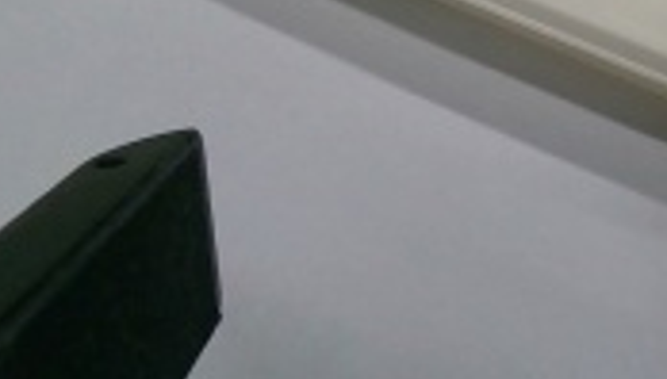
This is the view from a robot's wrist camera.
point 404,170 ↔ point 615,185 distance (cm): 4.4
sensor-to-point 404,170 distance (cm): 17.2
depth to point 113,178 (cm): 8.6
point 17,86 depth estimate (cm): 19.1
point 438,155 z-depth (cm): 17.5
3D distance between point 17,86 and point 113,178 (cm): 11.6
